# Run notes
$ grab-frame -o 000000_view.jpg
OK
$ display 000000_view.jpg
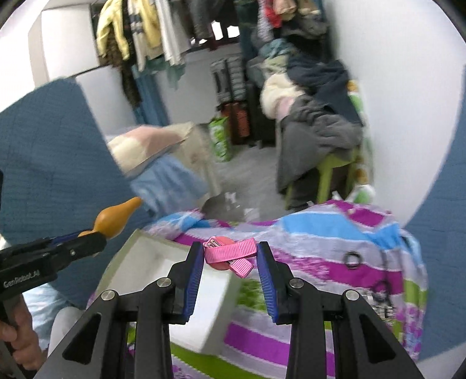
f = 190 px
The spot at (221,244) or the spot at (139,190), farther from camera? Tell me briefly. The spot at (139,190) is more distant.
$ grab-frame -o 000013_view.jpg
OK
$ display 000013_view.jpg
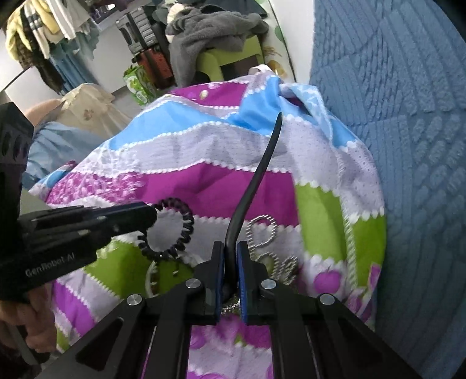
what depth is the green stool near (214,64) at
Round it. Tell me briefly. Looks like 49 centimetres.
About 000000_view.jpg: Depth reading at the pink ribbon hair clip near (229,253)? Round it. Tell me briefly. It's 12 centimetres away.
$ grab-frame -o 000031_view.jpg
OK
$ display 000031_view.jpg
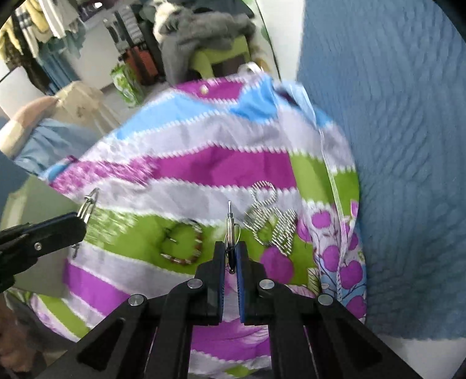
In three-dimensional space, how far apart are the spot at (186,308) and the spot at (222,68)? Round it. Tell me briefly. Straight line: 71 centimetres.
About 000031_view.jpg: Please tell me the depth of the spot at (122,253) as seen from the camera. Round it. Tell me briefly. Around 20 centimetres.
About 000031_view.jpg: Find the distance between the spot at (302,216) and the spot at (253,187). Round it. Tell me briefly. About 7 centimetres.
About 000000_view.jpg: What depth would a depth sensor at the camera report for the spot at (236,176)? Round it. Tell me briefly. About 145 centimetres.
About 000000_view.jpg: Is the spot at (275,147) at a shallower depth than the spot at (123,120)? Yes
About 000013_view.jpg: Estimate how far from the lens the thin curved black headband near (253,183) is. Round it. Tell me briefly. 14 centimetres or so.
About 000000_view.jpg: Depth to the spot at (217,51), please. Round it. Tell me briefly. Somewhere near 169 centimetres.
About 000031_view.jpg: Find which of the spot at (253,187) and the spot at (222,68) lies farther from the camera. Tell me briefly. The more distant is the spot at (222,68).
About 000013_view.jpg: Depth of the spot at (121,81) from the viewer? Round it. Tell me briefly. The depth is 185 centimetres.
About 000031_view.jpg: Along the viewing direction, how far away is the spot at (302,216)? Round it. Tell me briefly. About 20 centimetres.
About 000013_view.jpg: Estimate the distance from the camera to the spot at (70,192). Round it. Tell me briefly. The spot at (70,192) sits about 25 centimetres away.
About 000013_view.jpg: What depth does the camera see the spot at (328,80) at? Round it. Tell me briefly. About 16 centimetres.
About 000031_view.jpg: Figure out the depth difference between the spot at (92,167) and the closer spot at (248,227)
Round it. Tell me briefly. About 7 centimetres.
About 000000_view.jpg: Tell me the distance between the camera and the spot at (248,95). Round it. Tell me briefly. Looks like 143 centimetres.
